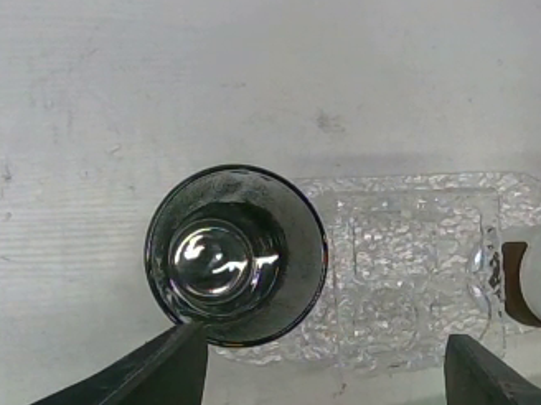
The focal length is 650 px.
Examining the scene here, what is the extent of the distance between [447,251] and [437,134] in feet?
0.27

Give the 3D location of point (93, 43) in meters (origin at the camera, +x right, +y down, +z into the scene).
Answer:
(-0.102, -0.092, 0.403)

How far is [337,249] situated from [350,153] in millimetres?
64

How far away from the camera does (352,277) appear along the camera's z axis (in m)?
0.42

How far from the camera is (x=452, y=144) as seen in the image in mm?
448

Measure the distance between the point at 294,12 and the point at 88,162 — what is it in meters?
0.16

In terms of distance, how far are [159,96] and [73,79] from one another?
48 mm

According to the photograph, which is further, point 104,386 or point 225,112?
point 225,112

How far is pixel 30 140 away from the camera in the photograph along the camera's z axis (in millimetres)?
389

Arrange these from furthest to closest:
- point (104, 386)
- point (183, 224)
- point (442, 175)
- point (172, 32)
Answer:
point (442, 175), point (172, 32), point (183, 224), point (104, 386)

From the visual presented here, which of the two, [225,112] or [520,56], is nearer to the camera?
[225,112]

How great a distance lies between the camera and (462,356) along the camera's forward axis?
0.407 ft

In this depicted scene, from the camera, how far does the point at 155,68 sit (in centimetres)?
40.9

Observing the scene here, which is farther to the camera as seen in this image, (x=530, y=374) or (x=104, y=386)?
(x=530, y=374)

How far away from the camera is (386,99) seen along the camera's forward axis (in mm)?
440

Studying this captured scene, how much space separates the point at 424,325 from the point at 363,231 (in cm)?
7.7

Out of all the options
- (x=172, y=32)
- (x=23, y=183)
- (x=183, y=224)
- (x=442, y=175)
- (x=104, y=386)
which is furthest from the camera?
(x=442, y=175)

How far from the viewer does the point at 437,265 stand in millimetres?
435

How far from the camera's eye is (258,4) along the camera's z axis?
428mm

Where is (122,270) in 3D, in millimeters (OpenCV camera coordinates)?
(-86, 41, 392)

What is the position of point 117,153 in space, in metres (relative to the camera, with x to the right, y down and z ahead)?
(-0.088, -0.028, 0.399)

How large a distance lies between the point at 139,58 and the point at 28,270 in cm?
14.0

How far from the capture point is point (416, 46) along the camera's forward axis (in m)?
0.45
